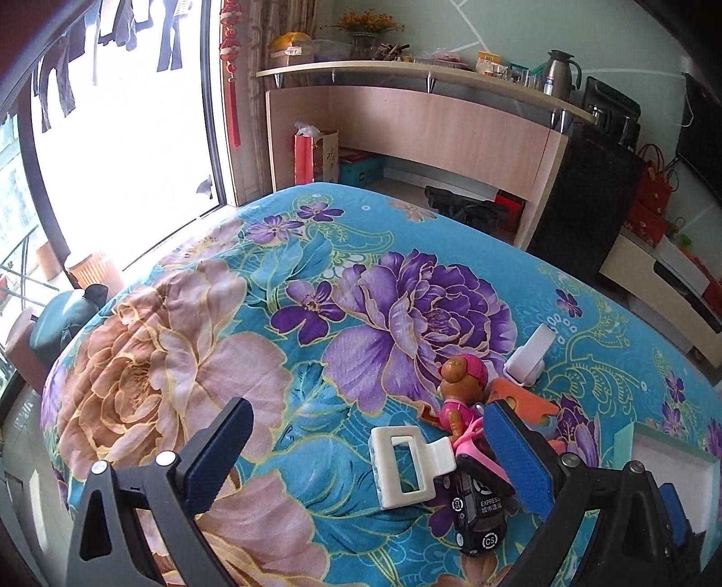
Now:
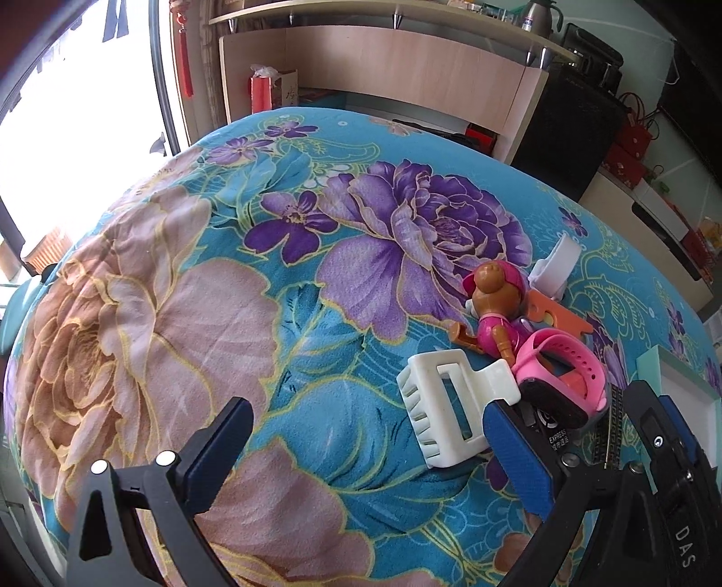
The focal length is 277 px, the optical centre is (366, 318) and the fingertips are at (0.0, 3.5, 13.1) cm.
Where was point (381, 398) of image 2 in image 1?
[354, 454]
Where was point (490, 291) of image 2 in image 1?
[452, 381]
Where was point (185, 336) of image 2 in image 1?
[219, 388]
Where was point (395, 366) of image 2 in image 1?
[369, 432]
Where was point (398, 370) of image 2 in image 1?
[371, 436]
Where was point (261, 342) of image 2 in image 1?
[274, 402]
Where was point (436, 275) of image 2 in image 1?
[418, 362]
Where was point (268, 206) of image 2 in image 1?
[291, 293]
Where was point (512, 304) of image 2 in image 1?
[473, 391]
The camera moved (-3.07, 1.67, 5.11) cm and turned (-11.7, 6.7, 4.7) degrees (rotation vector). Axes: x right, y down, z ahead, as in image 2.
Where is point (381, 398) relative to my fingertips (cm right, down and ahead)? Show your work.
Match in image 1: (354, 454)
Lens distortion: small
Corrected for the turn = (354, 454) rotated by (11.7, -6.7, -4.7) degrees = (332, 392)
Disparity in x = 332 - 381 = -49 px
Pixels from centre = 332 - 366 = -34 px
Depth = (focal length × move right - pixels from centre × move ahead) / disparity = (277 × (-3.07) - (-34) × 5.11) / (-49) = (-850.39 - (-173.74)) / (-49) = -676.65 / (-49) = 13.8 cm
Right of the camera = (x - centre x) × depth / focal length = (381 - 366) × 13.8 / 277 = 0.7 cm
Down from the camera = (y - centre y) × depth / focal length = (398 - 318) × 13.8 / 277 = 4.0 cm
From the fingertips = (right, down, depth) - fingertips = (0.7, 4.0, 13.8) - (0.0, 3.5, 13.1) = (0.7, 0.5, 0.7) cm
If I closed now, would that point be between the fingertips? maybe
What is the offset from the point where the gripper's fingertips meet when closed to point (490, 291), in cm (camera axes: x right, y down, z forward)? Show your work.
Match in image 1: (452, 381)
Lens distortion: small
Corrected for the turn = (452, 381) rotated by (11.7, -6.7, -4.7) degrees = (418, 317)
Disparity in x = 418 - 490 = -72 px
Pixels from centre = 418 - 366 = 52 px
Depth = (focal length × move right - pixels from centre × move ahead) / disparity = (277 × (-3.07) - 52 × 5.11) / (-72) = (-850.39 - 265.72) / (-72) = -1116.11 / (-72) = 15.5 cm
Right of the camera ≈ 7.5 cm
Down from the camera ≈ -1.7 cm
From the fingertips = (right, down, depth) - fingertips = (7.5, -1.7, 15.5) - (0.0, 3.5, 13.1) = (7.5, -5.2, 2.4) cm
If I closed now, would that point be between the fingertips? no
